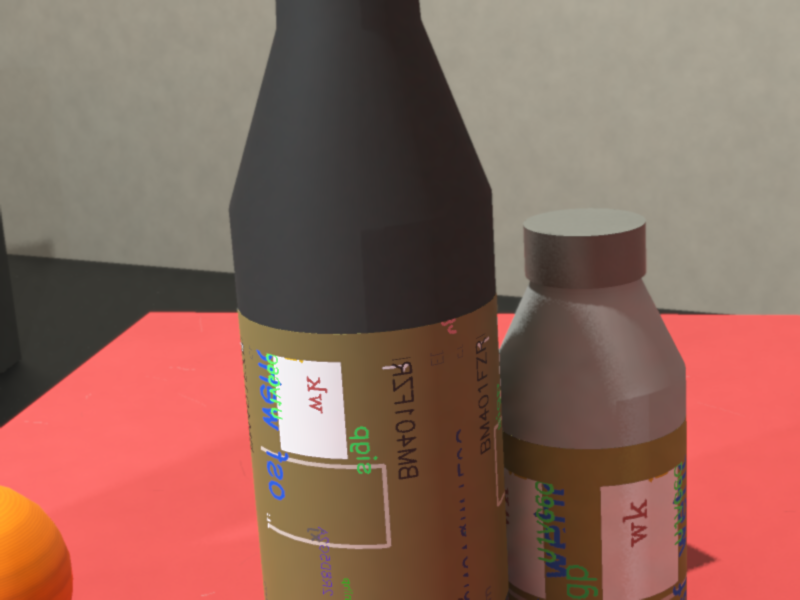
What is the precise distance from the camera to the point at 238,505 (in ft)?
1.63

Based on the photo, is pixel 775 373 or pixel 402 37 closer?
pixel 402 37

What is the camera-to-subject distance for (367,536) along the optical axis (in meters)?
0.31

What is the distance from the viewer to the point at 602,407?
0.33 meters

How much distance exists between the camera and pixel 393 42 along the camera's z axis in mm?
297

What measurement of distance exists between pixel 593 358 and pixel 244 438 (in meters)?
0.25

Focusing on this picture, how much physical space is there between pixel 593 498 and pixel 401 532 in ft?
0.18

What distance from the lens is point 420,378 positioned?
0.30 m

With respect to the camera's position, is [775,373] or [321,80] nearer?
[321,80]

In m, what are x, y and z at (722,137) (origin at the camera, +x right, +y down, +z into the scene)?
(0.787, -0.396, 3.436)

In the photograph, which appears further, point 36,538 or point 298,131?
point 36,538

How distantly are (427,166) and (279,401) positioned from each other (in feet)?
0.20

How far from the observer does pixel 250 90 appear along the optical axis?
403.8 cm

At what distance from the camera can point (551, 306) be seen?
341 millimetres

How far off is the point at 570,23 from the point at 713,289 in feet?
2.49

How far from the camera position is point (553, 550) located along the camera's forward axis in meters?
0.35

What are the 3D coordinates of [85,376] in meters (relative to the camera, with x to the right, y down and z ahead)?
(-0.145, 0.035, 0.647)

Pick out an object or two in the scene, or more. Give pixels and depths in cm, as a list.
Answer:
- bottle (592, 419): 33.5 cm
